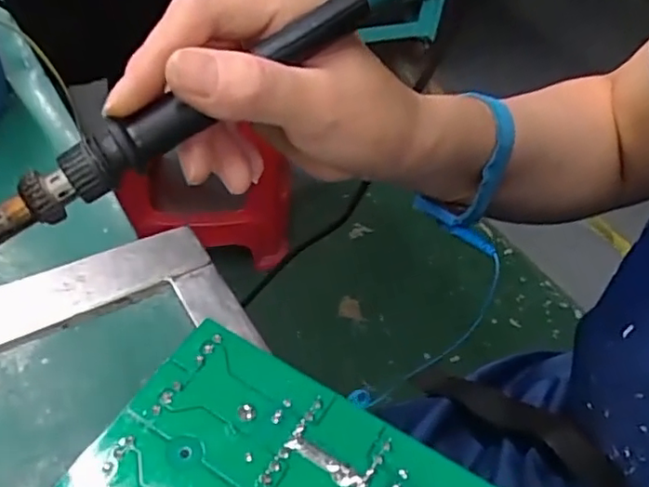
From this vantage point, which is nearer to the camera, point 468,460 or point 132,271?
point 132,271

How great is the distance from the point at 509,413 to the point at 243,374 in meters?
0.214

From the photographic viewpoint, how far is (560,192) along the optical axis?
368 mm

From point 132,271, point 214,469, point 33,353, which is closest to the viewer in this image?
point 214,469

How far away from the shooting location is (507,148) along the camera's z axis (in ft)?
1.038

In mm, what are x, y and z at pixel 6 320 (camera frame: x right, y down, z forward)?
(-146, 35, 263)

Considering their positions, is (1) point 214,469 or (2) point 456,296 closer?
(1) point 214,469

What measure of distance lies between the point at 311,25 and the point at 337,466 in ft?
0.485

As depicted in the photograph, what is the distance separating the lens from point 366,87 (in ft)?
0.744

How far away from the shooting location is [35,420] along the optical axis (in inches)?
9.45

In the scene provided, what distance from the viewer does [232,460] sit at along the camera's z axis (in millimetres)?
182

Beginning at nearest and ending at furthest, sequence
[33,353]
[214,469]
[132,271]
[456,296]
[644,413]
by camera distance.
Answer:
[214,469] < [644,413] < [33,353] < [132,271] < [456,296]

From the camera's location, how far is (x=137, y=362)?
0.266m

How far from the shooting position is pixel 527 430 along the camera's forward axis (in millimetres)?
334

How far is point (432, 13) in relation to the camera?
6.187 feet

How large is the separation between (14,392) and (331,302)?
1.026 metres

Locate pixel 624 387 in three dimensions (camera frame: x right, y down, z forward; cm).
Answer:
(10.3, 5.0, 21.6)

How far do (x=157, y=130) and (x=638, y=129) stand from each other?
0.288 m

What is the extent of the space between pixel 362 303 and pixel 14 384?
1054mm

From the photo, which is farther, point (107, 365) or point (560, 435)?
point (560, 435)

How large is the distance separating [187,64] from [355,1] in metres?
0.067

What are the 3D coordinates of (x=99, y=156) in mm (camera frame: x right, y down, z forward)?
(-76, -29, 197)

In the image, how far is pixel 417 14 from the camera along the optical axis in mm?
1814
